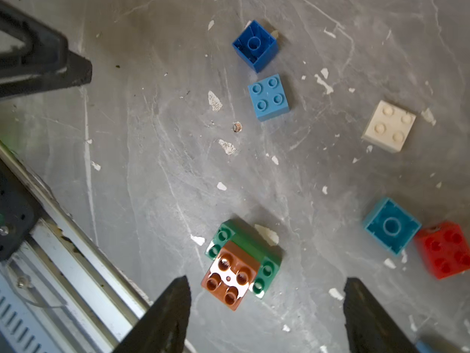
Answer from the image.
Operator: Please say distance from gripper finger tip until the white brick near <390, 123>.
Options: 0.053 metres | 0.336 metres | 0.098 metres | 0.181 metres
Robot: 0.181 metres
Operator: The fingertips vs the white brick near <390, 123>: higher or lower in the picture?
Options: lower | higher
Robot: lower
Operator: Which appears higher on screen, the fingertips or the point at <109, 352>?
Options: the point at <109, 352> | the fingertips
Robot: the fingertips
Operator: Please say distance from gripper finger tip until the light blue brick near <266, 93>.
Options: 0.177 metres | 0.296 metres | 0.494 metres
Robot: 0.177 metres
